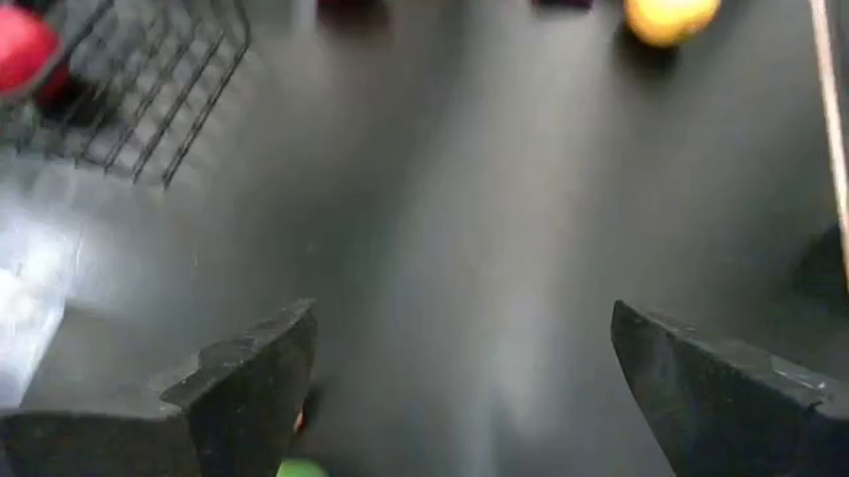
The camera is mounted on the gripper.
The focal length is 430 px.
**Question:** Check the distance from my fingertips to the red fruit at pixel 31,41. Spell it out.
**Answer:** Four hundred twenty-nine millimetres

